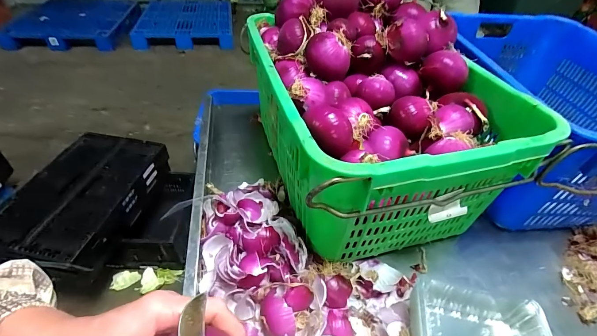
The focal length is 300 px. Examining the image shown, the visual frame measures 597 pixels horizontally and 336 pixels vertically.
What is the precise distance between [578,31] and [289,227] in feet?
3.283

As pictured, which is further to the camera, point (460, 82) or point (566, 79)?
point (566, 79)

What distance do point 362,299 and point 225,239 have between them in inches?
10.59

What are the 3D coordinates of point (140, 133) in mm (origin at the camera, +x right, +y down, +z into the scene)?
(-1120, -247, 2144)

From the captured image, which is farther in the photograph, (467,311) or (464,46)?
(464,46)

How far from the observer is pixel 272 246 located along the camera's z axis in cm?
54.0

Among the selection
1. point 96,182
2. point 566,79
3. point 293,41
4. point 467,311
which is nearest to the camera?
point 467,311

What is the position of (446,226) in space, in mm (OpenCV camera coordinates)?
(295, 116, 600)

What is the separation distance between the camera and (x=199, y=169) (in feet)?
2.317

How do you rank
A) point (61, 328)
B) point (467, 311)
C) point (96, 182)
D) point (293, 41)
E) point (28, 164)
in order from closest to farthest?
point (61, 328) → point (467, 311) → point (293, 41) → point (96, 182) → point (28, 164)

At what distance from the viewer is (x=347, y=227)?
0.478m

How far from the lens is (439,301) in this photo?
0.501 meters

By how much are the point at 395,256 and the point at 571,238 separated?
0.408m

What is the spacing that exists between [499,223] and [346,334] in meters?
0.465

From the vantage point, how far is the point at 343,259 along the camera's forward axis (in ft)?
1.854

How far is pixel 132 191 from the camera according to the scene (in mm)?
1202

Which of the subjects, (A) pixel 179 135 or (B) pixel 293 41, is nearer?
(B) pixel 293 41

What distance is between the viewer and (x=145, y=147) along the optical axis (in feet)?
4.597

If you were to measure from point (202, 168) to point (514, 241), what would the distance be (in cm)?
72.8

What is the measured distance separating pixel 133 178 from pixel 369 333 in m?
1.111

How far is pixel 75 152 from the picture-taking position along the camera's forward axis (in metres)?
1.307

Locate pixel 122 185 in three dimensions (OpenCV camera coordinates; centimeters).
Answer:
(-70.3, 7.2, 120.7)

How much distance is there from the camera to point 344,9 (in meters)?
0.695
